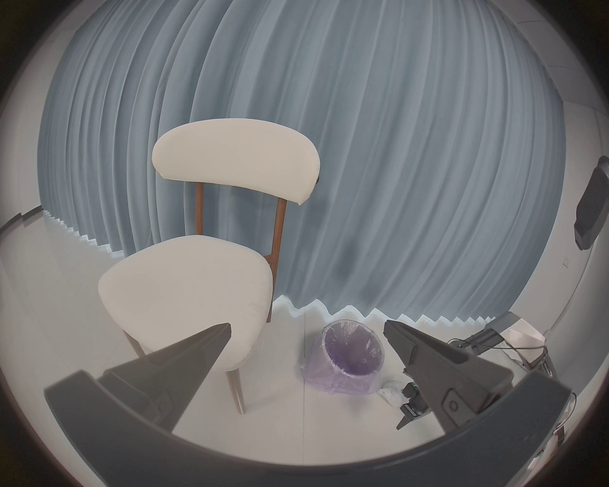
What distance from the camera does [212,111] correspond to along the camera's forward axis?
45.4cm

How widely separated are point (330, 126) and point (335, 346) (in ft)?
2.589

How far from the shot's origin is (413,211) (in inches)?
25.38

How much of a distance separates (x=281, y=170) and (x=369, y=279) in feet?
2.386

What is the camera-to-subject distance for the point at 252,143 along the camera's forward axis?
0.390 meters

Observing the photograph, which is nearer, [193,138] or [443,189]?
[193,138]

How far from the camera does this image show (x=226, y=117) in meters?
0.490

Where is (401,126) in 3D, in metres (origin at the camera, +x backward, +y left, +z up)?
(-0.490, -0.376, 0.453)

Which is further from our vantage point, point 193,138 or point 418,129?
point 418,129

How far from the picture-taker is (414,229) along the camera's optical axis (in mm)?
653

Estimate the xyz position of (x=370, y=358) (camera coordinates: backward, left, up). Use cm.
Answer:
(-47.1, -22.9, -39.4)

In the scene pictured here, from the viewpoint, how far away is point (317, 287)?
846 millimetres

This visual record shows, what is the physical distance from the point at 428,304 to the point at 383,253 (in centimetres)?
52.4

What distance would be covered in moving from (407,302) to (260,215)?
93.9 centimetres

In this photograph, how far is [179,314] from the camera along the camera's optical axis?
0.792 feet

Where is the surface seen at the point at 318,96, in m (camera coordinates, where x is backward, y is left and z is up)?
(-0.447, -0.052, 0.509)

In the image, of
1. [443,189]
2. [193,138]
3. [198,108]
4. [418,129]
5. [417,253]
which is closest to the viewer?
[193,138]

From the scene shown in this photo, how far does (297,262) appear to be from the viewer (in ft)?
2.600

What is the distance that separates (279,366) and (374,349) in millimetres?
382

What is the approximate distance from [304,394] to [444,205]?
1.023 meters

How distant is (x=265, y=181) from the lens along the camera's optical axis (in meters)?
0.424

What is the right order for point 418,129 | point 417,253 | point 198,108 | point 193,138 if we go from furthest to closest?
point 417,253
point 418,129
point 198,108
point 193,138
